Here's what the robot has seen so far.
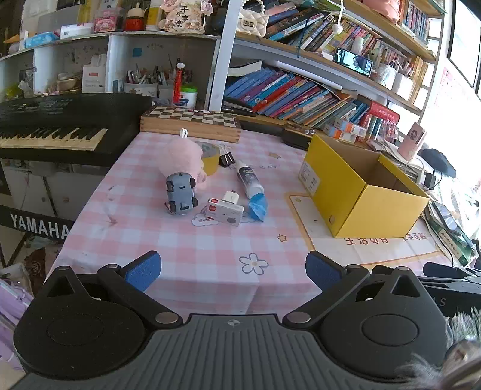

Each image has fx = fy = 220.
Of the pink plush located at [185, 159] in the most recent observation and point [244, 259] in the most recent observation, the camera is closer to point [244, 259] in the most recent observation.
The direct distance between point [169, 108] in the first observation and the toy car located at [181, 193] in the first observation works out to 18.1 inches.
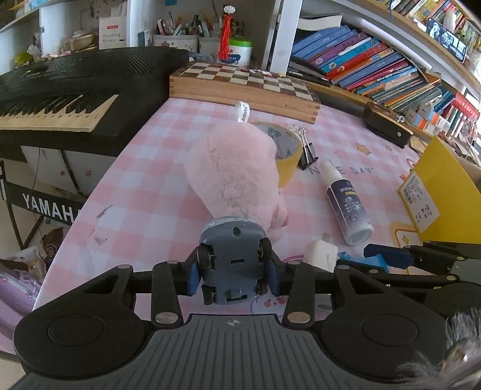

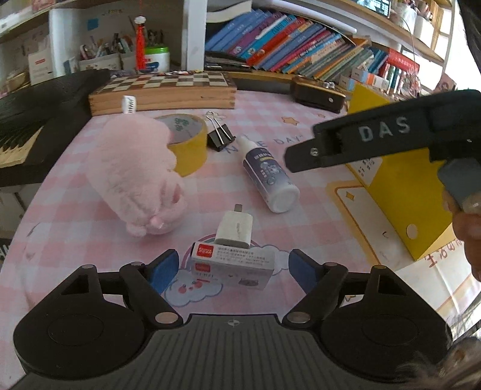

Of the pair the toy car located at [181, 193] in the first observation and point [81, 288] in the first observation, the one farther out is the toy car located at [181, 193] in the first observation.
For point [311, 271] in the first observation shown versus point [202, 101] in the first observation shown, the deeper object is point [202, 101] in the first observation shown.
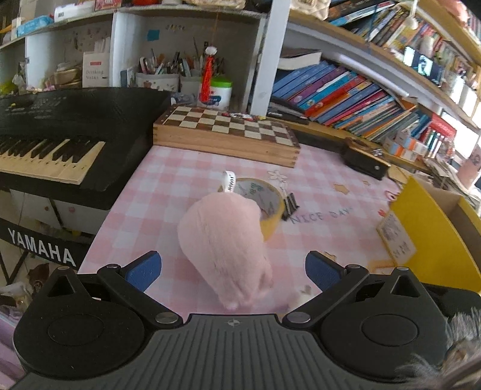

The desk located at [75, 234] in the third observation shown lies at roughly 6.7 inches from the camera.
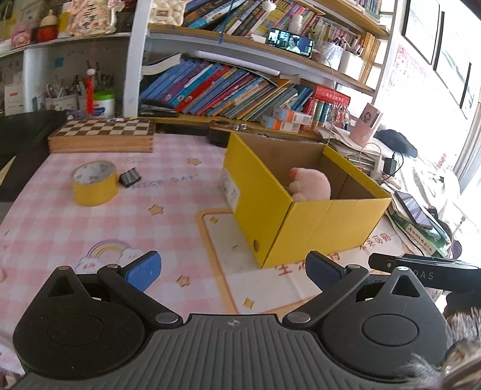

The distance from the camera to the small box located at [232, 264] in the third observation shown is 5.5 inches.
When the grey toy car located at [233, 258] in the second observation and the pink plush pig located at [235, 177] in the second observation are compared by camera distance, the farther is the pink plush pig.
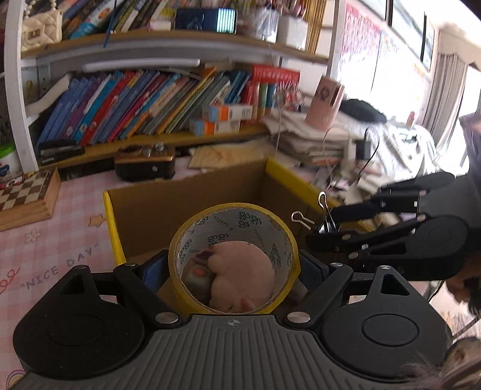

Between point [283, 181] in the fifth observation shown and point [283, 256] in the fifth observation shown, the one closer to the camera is point [283, 256] in the fifth observation shown.
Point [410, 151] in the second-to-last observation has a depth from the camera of 44.7 inches.
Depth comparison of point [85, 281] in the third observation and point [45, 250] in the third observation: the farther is point [45, 250] in the third observation.
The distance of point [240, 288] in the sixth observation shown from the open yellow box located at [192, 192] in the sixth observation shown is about 5.6 inches.
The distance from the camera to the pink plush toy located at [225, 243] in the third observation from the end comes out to 7.0 inches.
